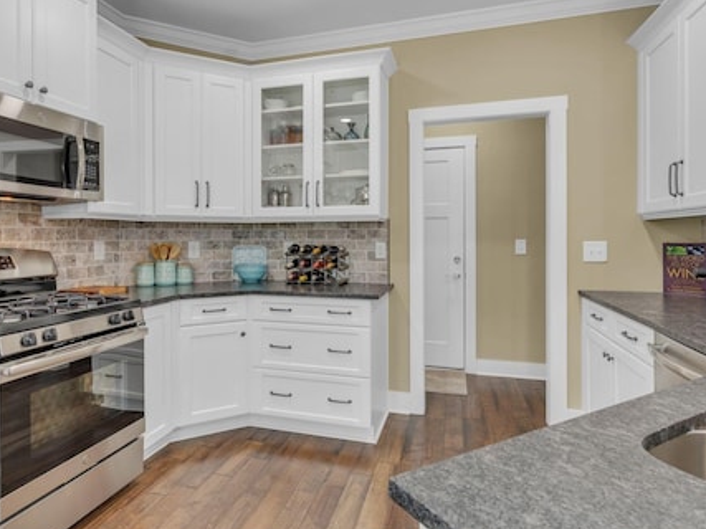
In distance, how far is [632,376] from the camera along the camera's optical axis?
2404mm

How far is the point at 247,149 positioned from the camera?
3.32 m

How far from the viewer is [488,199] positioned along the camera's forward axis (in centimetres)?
450

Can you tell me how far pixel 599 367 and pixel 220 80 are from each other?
294 centimetres

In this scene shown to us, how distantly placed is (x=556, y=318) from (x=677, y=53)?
1615 mm

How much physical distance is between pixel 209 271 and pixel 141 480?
1553 mm

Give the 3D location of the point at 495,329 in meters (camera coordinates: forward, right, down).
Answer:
(4.56, 1.26, 0.58)

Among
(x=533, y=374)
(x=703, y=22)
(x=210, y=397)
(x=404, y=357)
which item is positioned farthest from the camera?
(x=533, y=374)

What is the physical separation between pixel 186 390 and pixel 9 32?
6.69ft

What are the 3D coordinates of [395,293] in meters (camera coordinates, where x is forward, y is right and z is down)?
(3.53, 0.29, 0.20)

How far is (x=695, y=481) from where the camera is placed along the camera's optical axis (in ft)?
2.29

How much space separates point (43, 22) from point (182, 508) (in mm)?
2309

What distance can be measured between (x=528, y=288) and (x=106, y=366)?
349 centimetres

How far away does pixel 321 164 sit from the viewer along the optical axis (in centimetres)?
325

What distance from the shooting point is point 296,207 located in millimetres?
3336

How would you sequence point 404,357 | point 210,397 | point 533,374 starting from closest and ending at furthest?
1. point 210,397
2. point 404,357
3. point 533,374

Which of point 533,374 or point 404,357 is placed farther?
point 533,374

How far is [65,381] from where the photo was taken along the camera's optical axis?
1921mm

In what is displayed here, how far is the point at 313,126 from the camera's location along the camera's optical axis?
3247 mm

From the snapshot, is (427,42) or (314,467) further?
(427,42)

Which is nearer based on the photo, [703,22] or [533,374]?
[703,22]

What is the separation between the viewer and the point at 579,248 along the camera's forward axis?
3.25 metres

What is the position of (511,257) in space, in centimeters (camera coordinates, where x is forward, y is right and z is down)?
(447, 139, -8)
